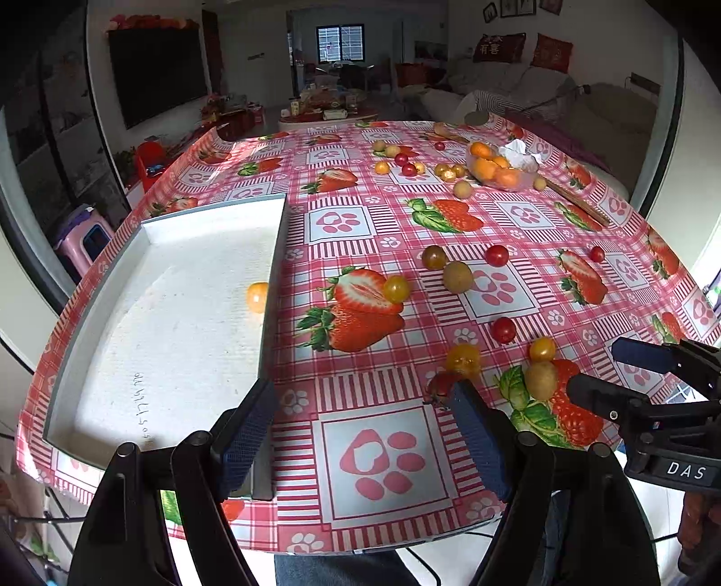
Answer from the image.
| extra depth of point [449, 218] over point [204, 291] (cm) | 8 |
| extra depth of point [463, 217] over point [390, 279] (cm) | 9 |
| extra depth of point [457, 308] over point [222, 369] (cm) | 4 |
| depth reading for point [221, 275] (cm) | 24 |
| 3D distance between point [221, 275] and point [449, 218] (cm) | 26 |
| point [390, 279] to point [222, 369] straight line (cm) | 14 |
